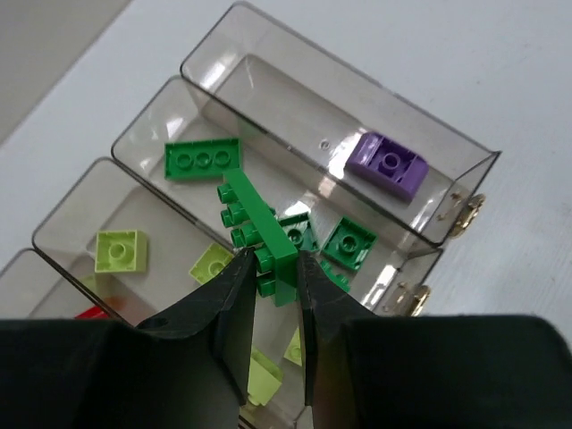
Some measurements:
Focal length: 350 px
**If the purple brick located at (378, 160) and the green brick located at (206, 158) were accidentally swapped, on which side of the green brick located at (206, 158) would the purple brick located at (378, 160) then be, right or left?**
Left

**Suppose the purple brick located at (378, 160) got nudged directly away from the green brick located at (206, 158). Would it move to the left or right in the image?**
Right

